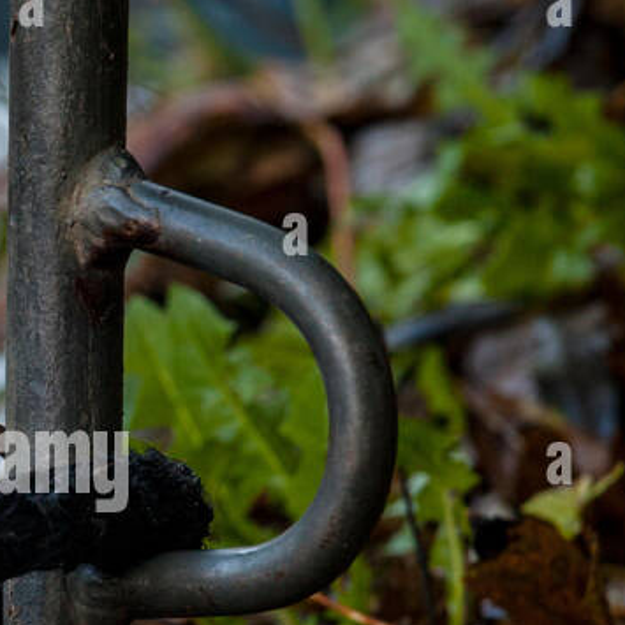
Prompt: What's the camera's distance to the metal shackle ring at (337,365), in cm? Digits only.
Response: 47.1

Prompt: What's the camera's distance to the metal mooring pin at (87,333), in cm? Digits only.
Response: 51.0

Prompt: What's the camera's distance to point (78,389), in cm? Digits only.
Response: 51.3

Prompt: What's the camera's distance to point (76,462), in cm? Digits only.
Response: 50.6

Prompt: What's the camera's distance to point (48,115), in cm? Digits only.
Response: 50.1

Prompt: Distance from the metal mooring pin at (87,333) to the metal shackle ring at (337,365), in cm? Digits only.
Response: 6.0

